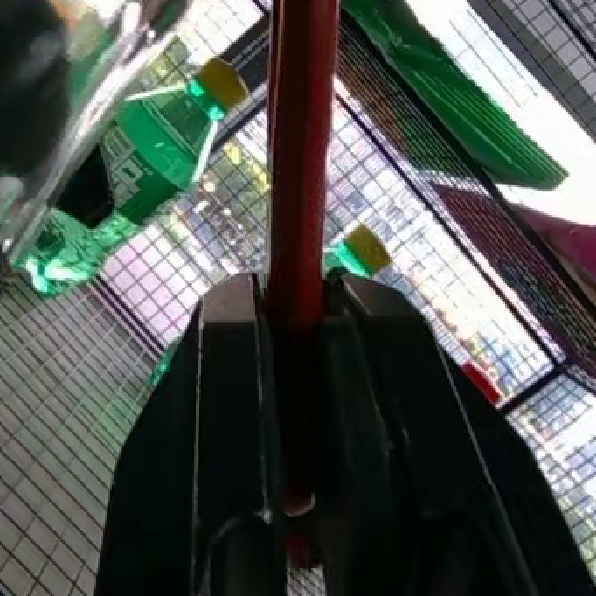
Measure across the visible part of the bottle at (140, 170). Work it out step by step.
Physical span ≈ 15.1 cm
Endpoints: (57, 294), (217, 58)
Apparent span = √((217 - 57)² + (294 - 58)²) = 285 px
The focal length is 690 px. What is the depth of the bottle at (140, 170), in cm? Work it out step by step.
Depth = focal length × physical span / apparent span = 690 × 15.1 / 285 = 36.6 cm
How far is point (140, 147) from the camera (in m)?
0.348
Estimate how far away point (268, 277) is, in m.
0.085
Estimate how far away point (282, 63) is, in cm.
8.0
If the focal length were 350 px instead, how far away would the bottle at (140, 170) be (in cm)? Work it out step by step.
Depth = focal length × physical span / apparent span = 350 × 15.1 / 285 = 18.5 cm
